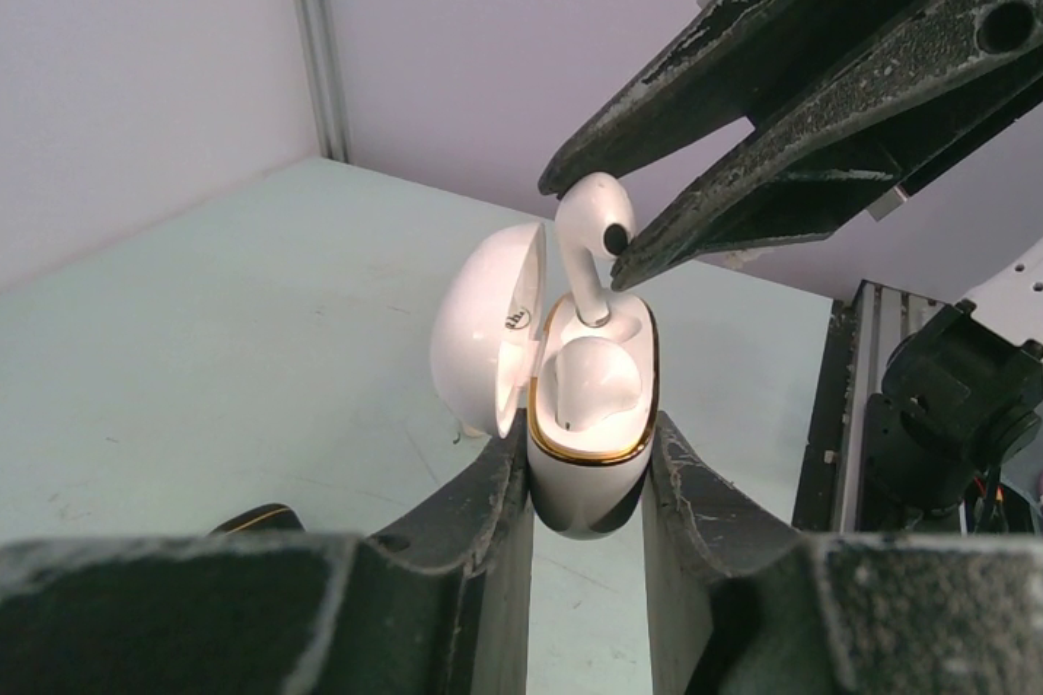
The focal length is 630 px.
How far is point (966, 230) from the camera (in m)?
0.654
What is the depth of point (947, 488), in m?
0.427
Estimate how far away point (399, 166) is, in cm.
86.2
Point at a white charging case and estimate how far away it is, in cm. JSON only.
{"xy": [496, 348], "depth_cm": 9.7}
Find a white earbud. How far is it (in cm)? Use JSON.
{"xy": [595, 217], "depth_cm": 11.5}
